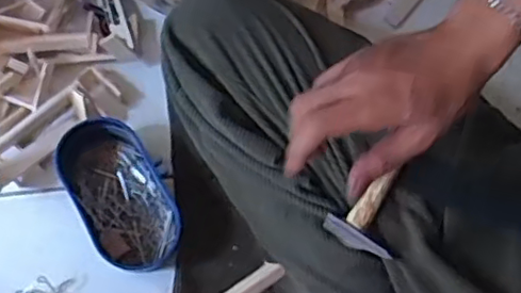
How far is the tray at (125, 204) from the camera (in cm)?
65.3
